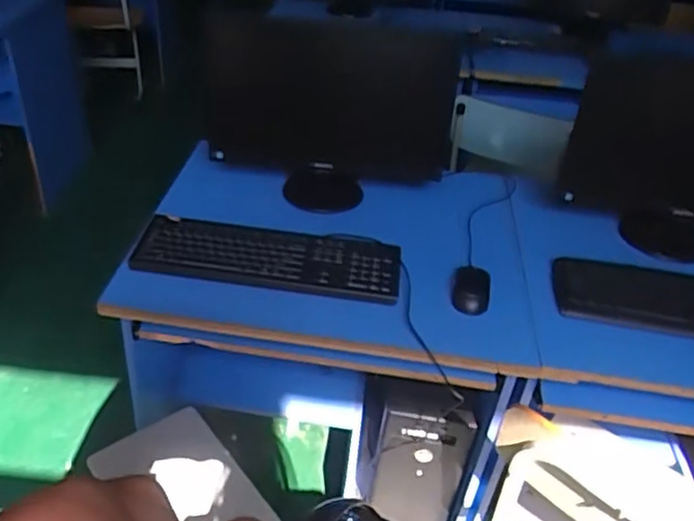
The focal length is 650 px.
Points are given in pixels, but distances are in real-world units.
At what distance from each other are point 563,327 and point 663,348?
0.16 m

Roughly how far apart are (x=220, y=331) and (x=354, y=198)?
0.45 meters

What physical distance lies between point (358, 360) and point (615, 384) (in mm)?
409

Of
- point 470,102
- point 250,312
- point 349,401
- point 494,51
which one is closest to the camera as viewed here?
point 250,312

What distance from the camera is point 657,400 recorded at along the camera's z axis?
1.07 metres

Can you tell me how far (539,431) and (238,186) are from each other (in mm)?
775

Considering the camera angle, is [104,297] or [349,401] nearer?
[104,297]

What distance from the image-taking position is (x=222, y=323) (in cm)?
103.2

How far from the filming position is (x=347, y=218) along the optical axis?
1.36 m

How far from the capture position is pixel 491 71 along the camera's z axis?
2.29 metres

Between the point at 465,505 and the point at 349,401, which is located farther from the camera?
the point at 349,401

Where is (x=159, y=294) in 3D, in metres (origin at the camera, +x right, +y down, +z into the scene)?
(-0.313, 0.056, 1.064)

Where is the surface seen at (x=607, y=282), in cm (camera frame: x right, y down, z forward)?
(48.2, 4.1, 124.1)

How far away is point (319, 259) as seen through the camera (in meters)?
1.16

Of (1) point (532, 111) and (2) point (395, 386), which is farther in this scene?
(1) point (532, 111)

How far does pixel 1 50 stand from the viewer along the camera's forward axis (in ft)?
7.12

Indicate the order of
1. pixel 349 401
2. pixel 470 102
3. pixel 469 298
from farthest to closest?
pixel 470 102 → pixel 349 401 → pixel 469 298

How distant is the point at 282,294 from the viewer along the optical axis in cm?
109.3

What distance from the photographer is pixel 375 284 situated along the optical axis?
1.13 metres

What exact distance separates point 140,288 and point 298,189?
42.4 cm

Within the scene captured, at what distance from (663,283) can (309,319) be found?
69.3cm

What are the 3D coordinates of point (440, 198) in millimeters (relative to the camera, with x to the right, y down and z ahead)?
(201, -135, 1426)

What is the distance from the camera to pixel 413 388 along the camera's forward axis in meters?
1.22
